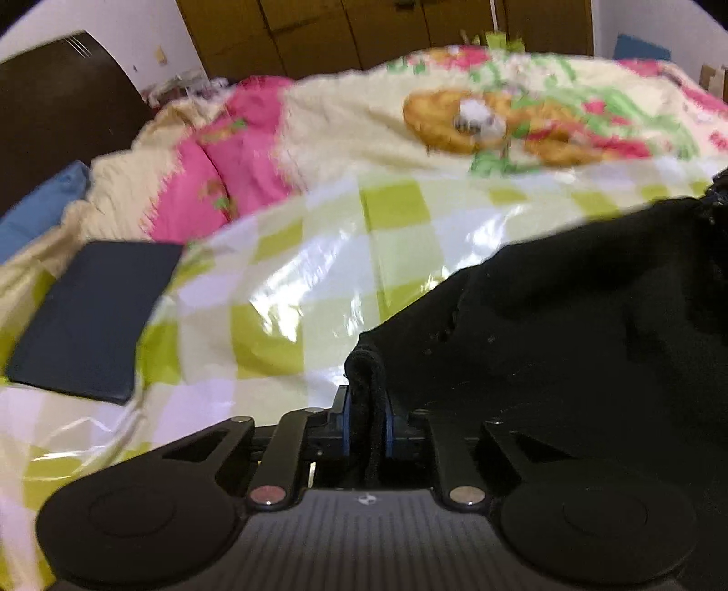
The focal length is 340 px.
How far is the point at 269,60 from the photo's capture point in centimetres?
149.4

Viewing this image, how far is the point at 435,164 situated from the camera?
1.284ft

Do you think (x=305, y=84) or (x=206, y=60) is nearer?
(x=305, y=84)

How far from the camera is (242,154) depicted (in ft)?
1.38

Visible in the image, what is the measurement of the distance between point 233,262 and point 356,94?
0.42m

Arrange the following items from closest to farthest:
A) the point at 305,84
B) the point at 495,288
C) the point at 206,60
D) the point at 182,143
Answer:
1. the point at 495,288
2. the point at 182,143
3. the point at 305,84
4. the point at 206,60

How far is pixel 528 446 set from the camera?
7.6cm

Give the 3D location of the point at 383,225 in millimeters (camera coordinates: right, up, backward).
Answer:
(16, 71, -273)

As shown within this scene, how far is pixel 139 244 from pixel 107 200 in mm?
126

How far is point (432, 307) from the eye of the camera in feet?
0.59

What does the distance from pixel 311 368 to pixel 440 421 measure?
0.427 feet

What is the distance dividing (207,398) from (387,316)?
0.463 feet

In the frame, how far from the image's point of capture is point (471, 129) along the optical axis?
0.40m

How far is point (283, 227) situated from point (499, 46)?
1.87m

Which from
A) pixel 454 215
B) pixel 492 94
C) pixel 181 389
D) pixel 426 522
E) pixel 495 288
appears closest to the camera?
pixel 426 522

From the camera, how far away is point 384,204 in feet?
0.94

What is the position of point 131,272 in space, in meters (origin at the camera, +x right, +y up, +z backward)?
(-0.277, 0.046, -0.328)

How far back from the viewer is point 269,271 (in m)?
0.27

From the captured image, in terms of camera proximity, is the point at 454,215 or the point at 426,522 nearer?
the point at 426,522

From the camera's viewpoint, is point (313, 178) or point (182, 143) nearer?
point (313, 178)

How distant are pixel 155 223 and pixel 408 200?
35.1 centimetres

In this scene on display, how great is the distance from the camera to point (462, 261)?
0.24 meters

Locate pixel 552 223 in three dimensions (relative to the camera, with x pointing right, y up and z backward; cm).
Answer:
(15.3, 7.1, -23.5)
